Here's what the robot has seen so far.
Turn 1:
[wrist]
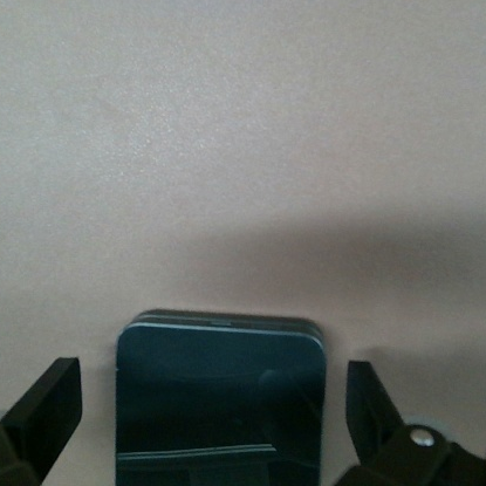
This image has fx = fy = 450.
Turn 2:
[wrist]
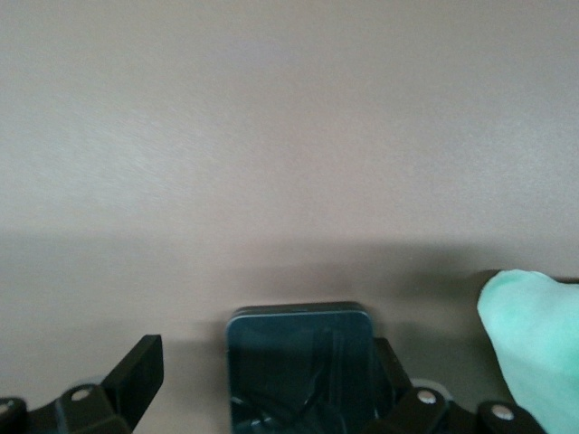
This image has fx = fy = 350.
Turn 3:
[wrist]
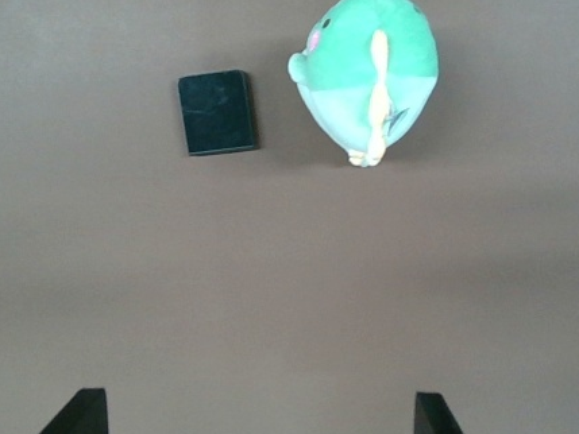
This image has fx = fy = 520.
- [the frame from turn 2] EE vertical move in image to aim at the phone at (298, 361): down
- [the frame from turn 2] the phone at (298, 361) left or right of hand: right
